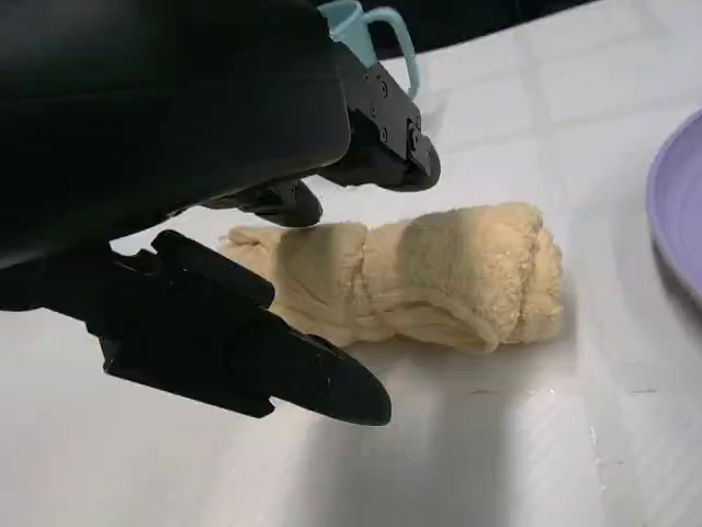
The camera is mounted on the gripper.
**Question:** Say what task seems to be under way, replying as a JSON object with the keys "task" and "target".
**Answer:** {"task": "probably picking up or handling an item on the table", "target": "rolled cream towel"}

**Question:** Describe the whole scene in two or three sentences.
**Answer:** A black robotic gripper with several fingers reaches in from the left over a white surface, where a cream-coloured rolled towel lies. Part of a round purple dish shows at the right edge, and a light blue object with a handle is partly hidden behind the gripper at the top.

**Question:** Tell me whether the rolled towel at pixel (417, 279) is closer to the camera than the surface at (495, 94). Yes or no?
**Answer:** yes

**Question:** How far from the camera would you say the surface at (669, 492) is (cm)?
**Answer:** 13.8 cm

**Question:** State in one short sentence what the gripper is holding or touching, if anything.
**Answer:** The gripper's open fingers are around or above the rolled towel, but it doesn't clearly have a grip on anything.

